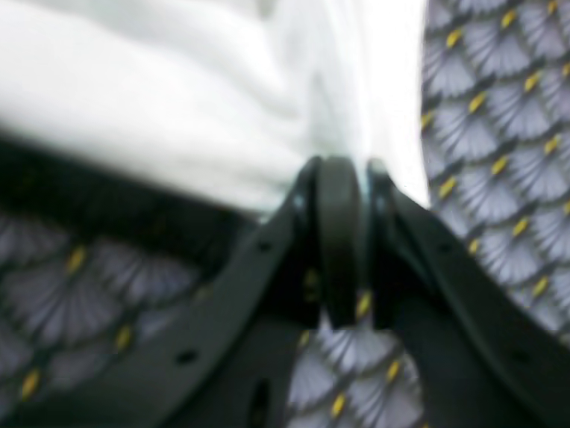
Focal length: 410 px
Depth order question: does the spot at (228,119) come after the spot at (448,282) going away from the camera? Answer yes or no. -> yes
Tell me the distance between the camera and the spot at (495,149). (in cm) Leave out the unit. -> 15.9
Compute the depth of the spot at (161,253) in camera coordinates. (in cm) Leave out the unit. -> 14.9
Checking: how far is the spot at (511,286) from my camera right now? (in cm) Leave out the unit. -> 16.0
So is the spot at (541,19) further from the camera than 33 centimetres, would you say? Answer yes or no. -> no
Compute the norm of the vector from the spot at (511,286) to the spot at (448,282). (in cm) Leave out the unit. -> 11.6
